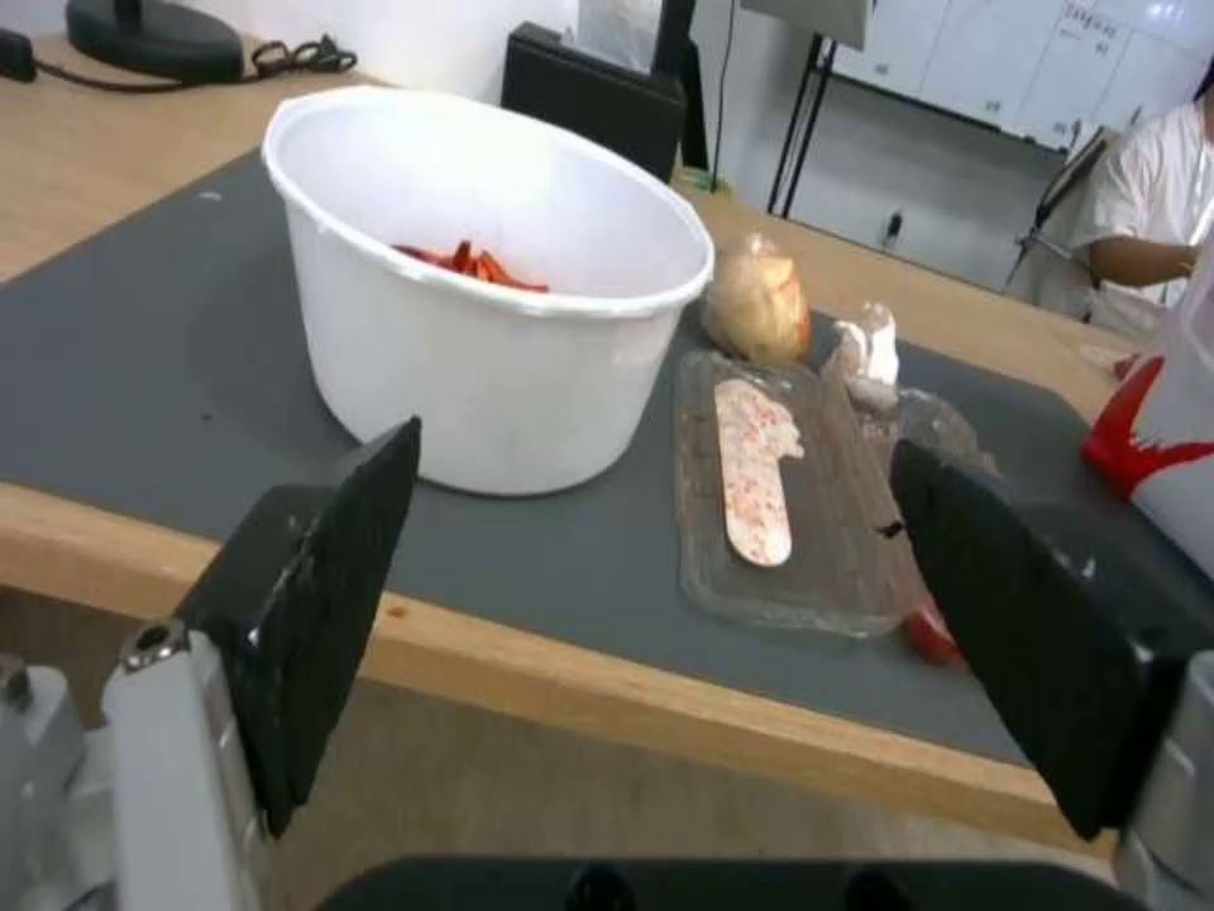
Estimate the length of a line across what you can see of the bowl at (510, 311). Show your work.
Physical size ≈ 17.2 cm
Edges: (285, 202), (652, 380)
Apparent size = √((652 - 285)² + (380 - 202)²) = 408 px
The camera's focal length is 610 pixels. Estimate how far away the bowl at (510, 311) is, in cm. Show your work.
Distance = focal length × physical size / apparent size = 610 × 17.2 / 408 = 25.7 cm
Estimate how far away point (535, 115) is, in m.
0.67
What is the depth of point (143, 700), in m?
0.07
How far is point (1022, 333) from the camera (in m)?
0.76
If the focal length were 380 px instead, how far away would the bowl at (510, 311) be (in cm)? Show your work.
Distance = focal length × physical size / apparent size = 380 × 17.2 / 408 = 16.0 cm
